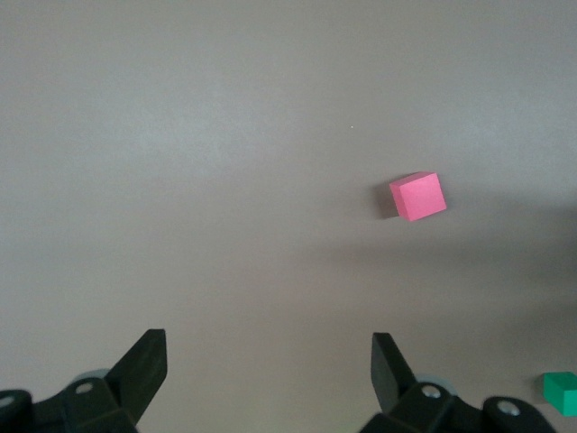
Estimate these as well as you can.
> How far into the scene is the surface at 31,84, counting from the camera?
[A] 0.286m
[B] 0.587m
[B] 0.587m
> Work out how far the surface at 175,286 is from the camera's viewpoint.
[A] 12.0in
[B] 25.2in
[B] 25.2in
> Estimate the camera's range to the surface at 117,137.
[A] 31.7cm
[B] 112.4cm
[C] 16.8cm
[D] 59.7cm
[D] 59.7cm
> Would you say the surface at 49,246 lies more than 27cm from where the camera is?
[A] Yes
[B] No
[A] Yes
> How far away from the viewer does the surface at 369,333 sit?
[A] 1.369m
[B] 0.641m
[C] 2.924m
[B] 0.641m
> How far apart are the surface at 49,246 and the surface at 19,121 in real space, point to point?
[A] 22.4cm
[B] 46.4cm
[A] 22.4cm
